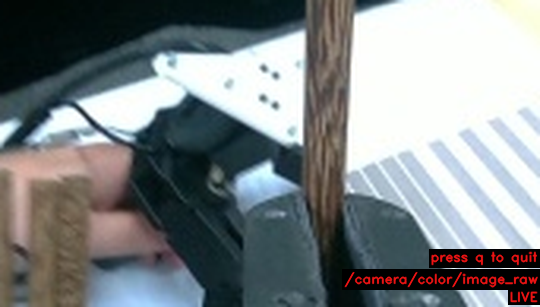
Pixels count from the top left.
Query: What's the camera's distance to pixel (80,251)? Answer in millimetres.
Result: 167 millimetres
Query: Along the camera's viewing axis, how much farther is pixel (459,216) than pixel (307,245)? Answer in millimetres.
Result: 326 millimetres
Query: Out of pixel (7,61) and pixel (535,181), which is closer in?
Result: Pixel (535,181)
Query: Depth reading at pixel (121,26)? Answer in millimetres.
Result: 1349 millimetres
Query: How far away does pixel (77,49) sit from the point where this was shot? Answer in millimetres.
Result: 1338 millimetres
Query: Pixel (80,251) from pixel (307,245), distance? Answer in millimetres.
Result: 93 millimetres
